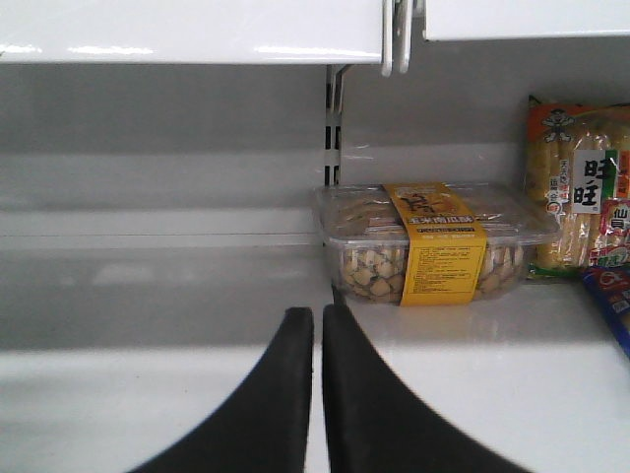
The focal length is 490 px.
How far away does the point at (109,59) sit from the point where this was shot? around 0.198 meters
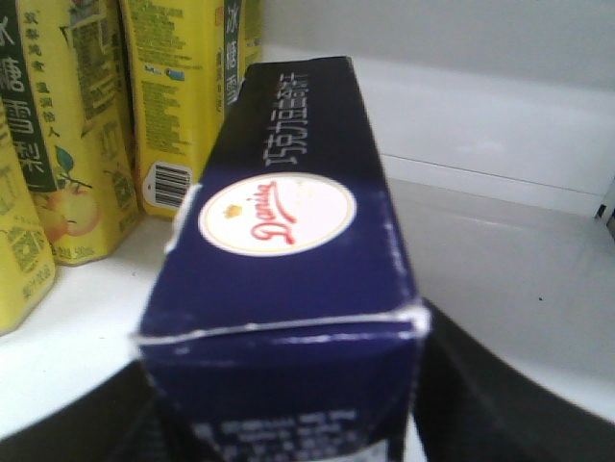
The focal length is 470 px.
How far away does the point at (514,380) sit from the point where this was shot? around 0.080 meters
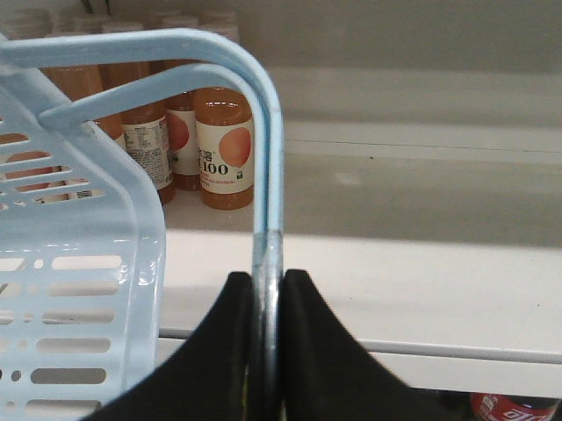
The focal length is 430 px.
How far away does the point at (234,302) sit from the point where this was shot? around 0.096 meters
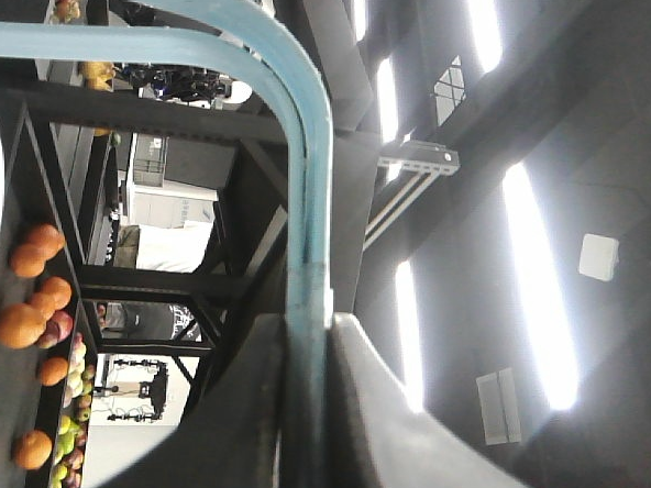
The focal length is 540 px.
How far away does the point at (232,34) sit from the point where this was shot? around 0.102 meters
